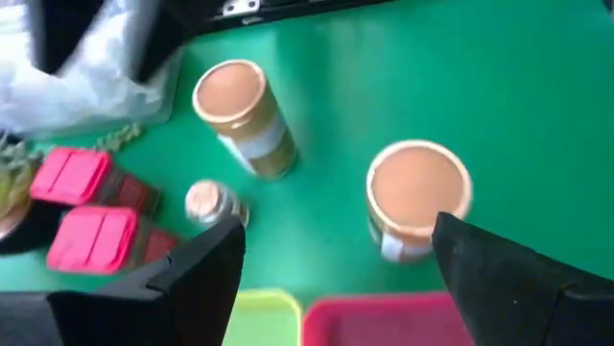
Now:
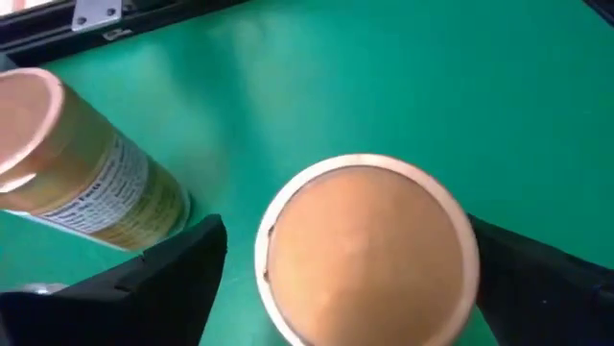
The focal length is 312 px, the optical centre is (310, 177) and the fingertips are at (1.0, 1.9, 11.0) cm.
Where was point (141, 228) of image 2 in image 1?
[273, 162]
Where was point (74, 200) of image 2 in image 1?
[255, 138]
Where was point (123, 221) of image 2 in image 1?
[267, 156]
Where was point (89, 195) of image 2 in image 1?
[262, 136]
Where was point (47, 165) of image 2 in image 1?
[253, 117]
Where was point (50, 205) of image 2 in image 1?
[246, 138]
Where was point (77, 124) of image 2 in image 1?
[268, 97]
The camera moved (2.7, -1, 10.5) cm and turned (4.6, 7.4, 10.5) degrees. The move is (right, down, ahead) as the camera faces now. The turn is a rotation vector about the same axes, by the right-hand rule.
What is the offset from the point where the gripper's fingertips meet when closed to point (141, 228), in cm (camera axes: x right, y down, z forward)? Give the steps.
In image 1: (273, 162)
Lens distortion: small
Without the rotation = (273, 162) rotated by (-4.6, -7.4, -10.5) degrees = (232, 198)
Parallax in x = 232 - 141 = 91 px
Pixels from centre = 232 - 310 = -78 px
Depth = (focal length × move right - pixels from centre × move ahead) / parallax = (312 × 2.7 - (-78) × 10.5) / 91 = (842.4 - (-819)) / 91 = 1661.4 / 91 = 18.3 cm
Right of the camera = (x - centre x) × depth / focal length = (141 - 310) × 18.3 / 312 = -9.9 cm
Down from the camera = (y - centre y) × depth / focal length = (228 - 177) × 18.3 / 312 = 3.0 cm
Offset = (right, down, depth) - fingertips = (-9.9, 3.0, 18.3) - (1.0, 1.9, 11.0) = (-10.9, 1.1, 7.3) cm
Between the fingers? no
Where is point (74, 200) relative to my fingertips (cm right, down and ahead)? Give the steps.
In image 1: (255, 138)
Lens distortion: small
Without the rotation = (255, 138) rotated by (-4.6, -7.4, -10.5) degrees = (209, 177)
Parallax in x = 209 - 74 = 135 px
Pixels from centre = 209 - 310 = -101 px
Depth = (focal length × move right - pixels from centre × move ahead) / parallax = (312 × 2.7 - (-101) × 10.5) / 135 = (842.4 - (-1060.5)) / 135 = 1902.9 / 135 = 14.1 cm
Right of the camera = (x - centre x) × depth / focal length = (74 - 310) × 14.1 / 312 = -10.7 cm
Down from the camera = (y - centre y) × depth / focal length = (200 - 177) × 14.1 / 312 = 1.0 cm
Offset = (right, down, depth) - fingertips = (-10.7, 1.0, 14.1) - (1.0, 1.9, 11.0) = (-11.7, -0.9, 3.1) cm
Between the fingers? no
